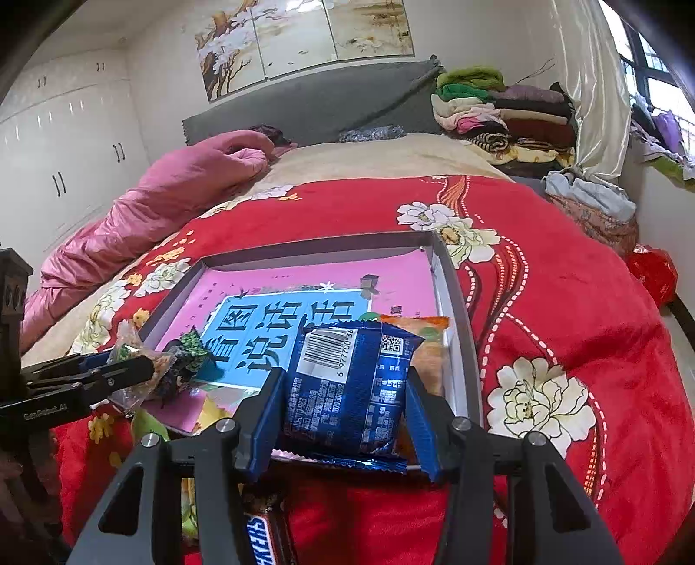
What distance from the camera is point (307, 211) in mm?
455

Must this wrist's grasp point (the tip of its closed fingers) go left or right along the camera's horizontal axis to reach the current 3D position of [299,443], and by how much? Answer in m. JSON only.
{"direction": "left", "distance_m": 0.020}

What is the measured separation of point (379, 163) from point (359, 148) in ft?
1.64

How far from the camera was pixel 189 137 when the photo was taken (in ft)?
5.66

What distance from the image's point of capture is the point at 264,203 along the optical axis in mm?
528

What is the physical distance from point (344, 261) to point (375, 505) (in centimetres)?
23.6

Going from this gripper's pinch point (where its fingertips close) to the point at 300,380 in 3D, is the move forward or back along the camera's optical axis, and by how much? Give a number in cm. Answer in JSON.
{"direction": "back", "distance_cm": 2.3}

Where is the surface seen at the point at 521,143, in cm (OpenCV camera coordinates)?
(100.1, -91.0, 105.9)

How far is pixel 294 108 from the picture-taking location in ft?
5.19

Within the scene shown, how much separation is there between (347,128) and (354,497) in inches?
79.47

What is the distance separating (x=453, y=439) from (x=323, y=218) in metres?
0.39

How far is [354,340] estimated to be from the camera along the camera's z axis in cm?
11.5

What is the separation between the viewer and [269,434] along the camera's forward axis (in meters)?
0.08

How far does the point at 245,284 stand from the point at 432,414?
0.874 ft

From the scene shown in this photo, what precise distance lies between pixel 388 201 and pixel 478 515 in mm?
450

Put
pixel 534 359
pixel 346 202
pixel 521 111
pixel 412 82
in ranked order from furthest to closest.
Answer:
pixel 412 82 → pixel 521 111 → pixel 346 202 → pixel 534 359

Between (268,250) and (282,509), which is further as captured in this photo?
(268,250)

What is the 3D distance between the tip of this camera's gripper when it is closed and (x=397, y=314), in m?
0.10

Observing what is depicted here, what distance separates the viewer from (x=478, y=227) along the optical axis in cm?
30.3

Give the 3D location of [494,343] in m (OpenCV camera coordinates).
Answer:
(0.107, 0.028, 0.168)

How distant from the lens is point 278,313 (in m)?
0.24

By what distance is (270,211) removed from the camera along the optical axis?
487 mm

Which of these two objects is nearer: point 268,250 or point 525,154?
point 268,250

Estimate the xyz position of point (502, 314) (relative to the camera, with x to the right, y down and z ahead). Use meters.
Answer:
(0.124, 0.008, 0.182)

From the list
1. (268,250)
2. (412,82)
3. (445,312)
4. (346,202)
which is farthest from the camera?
(412,82)

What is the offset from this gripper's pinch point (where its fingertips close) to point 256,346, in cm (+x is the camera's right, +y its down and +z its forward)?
(-7.6, 0.0, 8.7)
